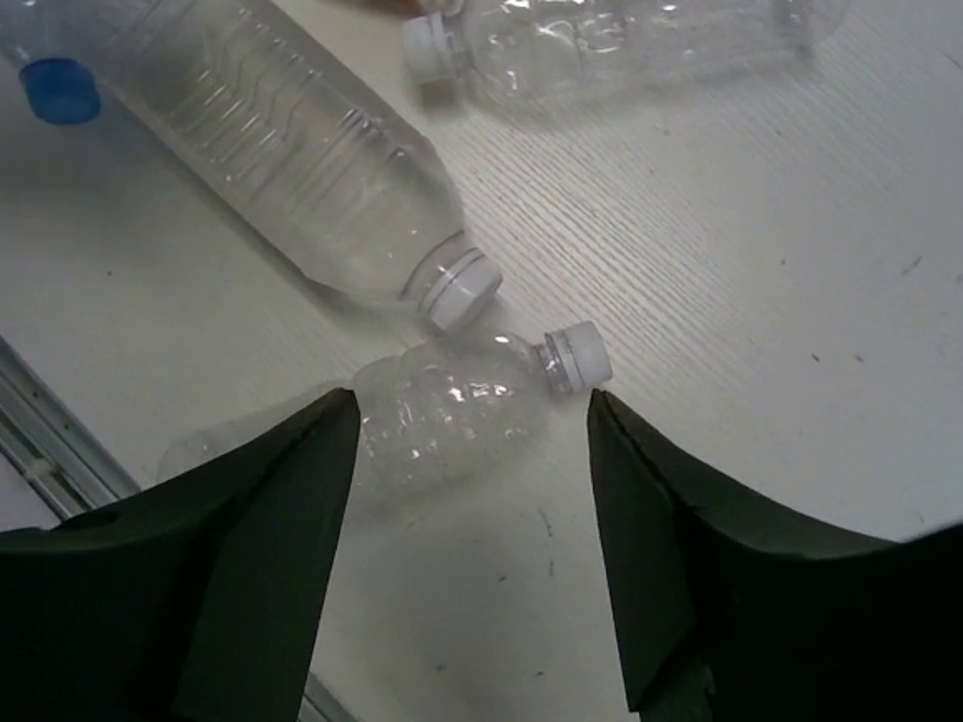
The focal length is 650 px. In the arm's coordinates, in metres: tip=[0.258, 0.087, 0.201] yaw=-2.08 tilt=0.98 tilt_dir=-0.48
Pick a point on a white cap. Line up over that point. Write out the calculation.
White cap: at (430, 62)
Spot straight below the gripper: (506, 400)
Error right in the picture ≈ -0.037 m
Error up in the picture ≈ 0.165 m
Picture right, in the arm's axes = (cos(yaw), sin(yaw)) = (cos(-2.08), sin(-2.08)) = (-0.487, -0.873)
Picture up, in the arm's axes = (-sin(yaw), cos(yaw)) = (0.873, -0.487)
Move = error right × picture right + error up × picture up = -0.037 × (-0.487, -0.873) + 0.165 × (0.873, -0.487) = (0.162, -0.048) m
New position = tip + move = (0.258, 0.087) + (0.162, -0.048) = (0.420, 0.039) m
Distance to move = √(0.162² + (-0.048)²) = 0.169 m
Lined up to begin with (within 0.02 m)? 0.169 ≥ 0.02, so no
